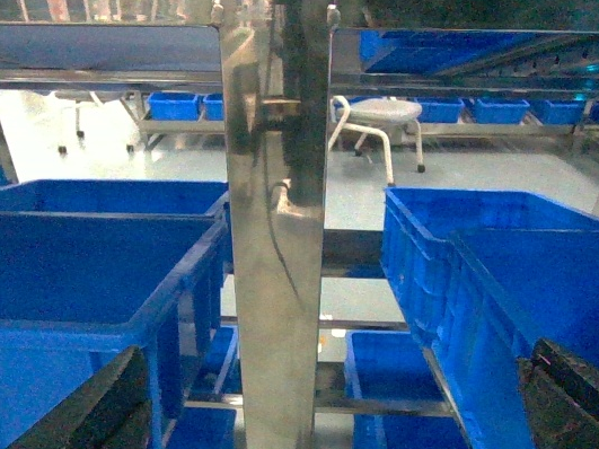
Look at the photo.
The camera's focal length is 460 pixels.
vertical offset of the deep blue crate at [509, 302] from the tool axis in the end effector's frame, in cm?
Down: 16.6cm.
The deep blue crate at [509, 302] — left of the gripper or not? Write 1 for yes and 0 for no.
0
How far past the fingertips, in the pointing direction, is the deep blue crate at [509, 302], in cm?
About 24.8cm.
